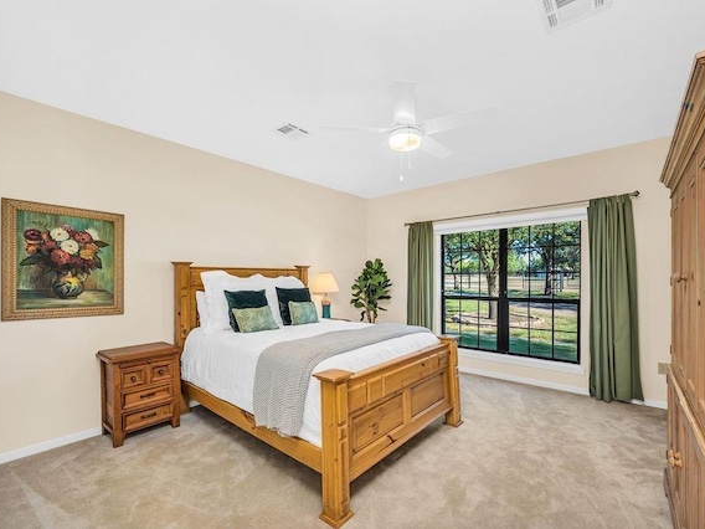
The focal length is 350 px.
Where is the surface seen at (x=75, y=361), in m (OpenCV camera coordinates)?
(-2.30, 0.81, 2.91)

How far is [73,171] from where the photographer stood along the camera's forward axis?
9.67 ft

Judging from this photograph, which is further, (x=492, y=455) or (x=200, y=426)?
(x=200, y=426)

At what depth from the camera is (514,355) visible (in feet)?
14.6

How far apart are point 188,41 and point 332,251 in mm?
3508

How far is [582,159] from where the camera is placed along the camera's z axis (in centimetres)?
386

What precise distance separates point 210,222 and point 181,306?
95cm

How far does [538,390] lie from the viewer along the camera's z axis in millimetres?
3996

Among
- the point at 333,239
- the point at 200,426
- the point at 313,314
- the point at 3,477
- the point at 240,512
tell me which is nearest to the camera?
the point at 240,512

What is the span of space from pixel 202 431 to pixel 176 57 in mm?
2896

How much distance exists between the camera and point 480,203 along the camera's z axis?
464 cm

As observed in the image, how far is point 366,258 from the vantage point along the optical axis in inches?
235

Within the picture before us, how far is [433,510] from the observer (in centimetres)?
198

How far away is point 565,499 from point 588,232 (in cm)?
285

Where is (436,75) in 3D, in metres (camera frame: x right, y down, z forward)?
(0.57, -1.29, 2.35)

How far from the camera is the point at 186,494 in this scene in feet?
7.12

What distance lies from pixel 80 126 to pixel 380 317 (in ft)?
14.5

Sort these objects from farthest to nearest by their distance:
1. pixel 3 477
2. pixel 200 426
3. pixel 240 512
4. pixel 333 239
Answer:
pixel 333 239 > pixel 200 426 > pixel 3 477 > pixel 240 512

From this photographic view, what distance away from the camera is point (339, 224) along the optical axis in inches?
215

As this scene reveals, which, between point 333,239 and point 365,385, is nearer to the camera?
point 365,385

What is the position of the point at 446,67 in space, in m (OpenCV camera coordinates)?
(0.62, -1.30, 2.28)

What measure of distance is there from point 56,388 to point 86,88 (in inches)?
91.8

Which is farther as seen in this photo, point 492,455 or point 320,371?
point 492,455
